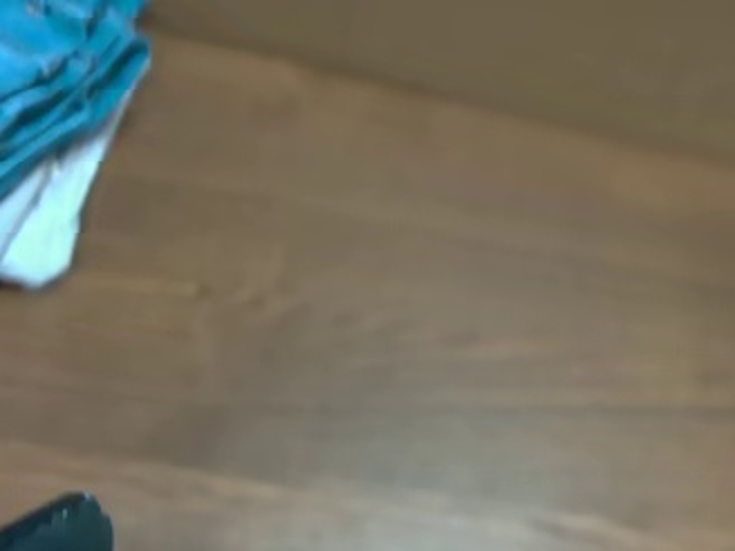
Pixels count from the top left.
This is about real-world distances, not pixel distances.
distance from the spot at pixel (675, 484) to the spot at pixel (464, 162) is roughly 0.303 meters
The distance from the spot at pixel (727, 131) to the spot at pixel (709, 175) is 0.044 meters.
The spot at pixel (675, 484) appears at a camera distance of 0.445 meters.
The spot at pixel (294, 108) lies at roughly 0.608 meters from the camera.
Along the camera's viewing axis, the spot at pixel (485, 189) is 0.590 meters out.
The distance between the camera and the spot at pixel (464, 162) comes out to 0.605 meters.
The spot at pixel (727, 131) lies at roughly 0.644 meters from the camera.
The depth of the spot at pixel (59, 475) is 0.391 meters.
